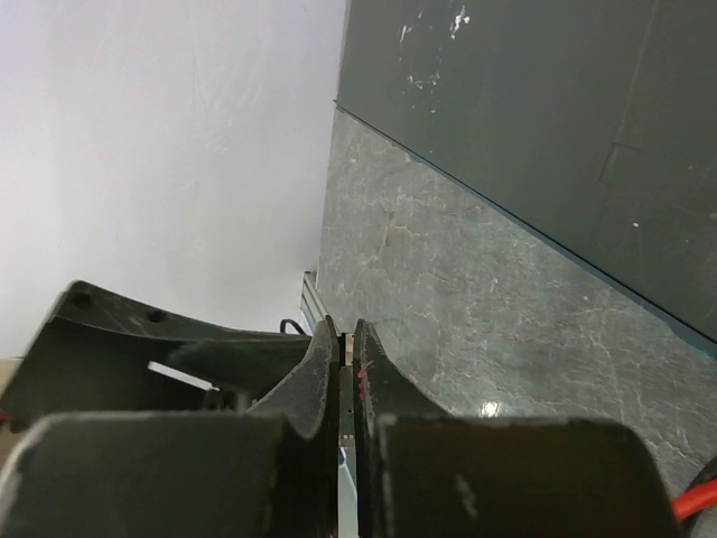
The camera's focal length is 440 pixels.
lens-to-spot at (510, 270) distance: 26.1 centimetres
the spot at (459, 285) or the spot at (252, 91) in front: the spot at (459, 285)
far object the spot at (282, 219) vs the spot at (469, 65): the spot at (282, 219)
